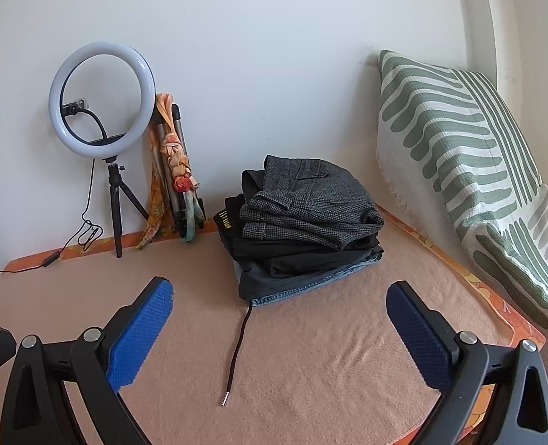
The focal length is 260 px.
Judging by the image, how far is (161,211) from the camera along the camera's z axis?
1.884 ft

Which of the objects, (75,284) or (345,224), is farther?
(75,284)

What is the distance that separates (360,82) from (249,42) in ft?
1.019

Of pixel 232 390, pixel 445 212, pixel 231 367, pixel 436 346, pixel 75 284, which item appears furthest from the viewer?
pixel 445 212

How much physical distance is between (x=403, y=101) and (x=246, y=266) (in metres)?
0.525

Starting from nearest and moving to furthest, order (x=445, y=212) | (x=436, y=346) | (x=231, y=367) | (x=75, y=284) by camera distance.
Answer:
1. (x=436, y=346)
2. (x=231, y=367)
3. (x=75, y=284)
4. (x=445, y=212)

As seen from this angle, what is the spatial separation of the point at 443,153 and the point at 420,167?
0.078 meters

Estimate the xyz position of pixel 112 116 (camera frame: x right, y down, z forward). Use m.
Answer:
(-0.373, -0.236, 0.471)

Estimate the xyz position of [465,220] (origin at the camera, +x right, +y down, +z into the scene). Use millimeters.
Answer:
(385, 1, 418)

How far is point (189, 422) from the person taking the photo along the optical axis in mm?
217

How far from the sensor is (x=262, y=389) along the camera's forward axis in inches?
10.18

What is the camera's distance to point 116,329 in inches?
2.81

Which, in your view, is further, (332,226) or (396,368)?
(332,226)

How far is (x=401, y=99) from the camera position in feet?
1.718

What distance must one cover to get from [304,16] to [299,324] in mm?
657

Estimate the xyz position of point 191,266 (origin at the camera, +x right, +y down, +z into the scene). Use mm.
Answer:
(-160, 86, 478)

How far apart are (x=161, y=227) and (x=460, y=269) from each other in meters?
0.657

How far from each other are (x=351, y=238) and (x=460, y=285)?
0.228 metres

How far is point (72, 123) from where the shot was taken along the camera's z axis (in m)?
0.432

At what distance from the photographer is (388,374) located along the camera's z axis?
25.3cm

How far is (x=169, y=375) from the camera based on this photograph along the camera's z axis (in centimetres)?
27.3

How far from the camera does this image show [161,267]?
480mm

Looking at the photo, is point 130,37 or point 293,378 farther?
point 130,37
